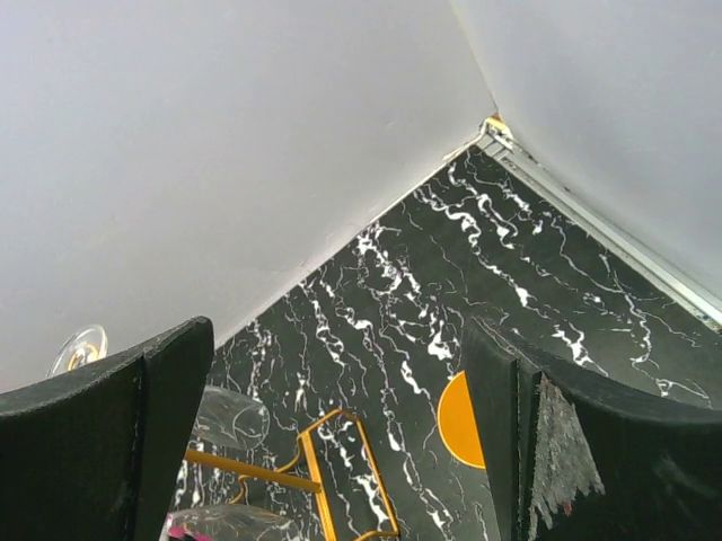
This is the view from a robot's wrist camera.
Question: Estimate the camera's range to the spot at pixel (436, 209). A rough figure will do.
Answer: Its depth is about 715 millimeters.

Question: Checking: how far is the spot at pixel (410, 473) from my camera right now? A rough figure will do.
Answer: 510 millimeters, roughly.

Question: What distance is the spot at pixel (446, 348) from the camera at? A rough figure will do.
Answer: 571 millimeters or so.

